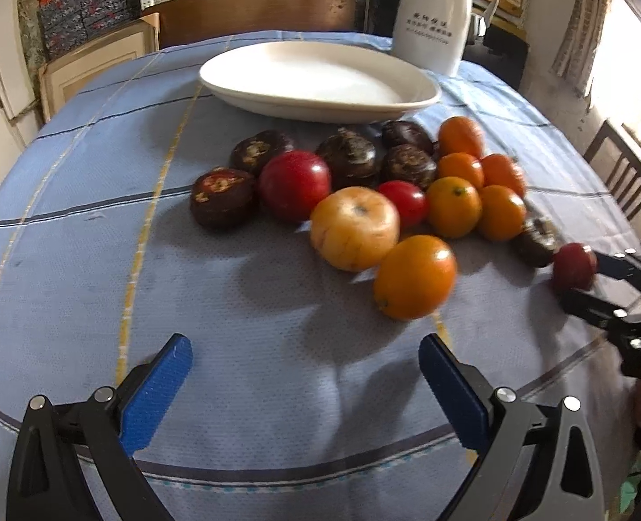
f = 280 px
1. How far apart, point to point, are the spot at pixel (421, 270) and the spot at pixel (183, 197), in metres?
approximately 0.148 m
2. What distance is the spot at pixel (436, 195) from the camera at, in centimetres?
approximately 14.5 cm
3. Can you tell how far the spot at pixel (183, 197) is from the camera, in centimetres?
approximately 16.0 cm
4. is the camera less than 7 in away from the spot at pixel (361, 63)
no
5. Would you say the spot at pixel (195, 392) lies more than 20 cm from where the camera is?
no
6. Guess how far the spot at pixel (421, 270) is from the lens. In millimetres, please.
approximately 107 mm
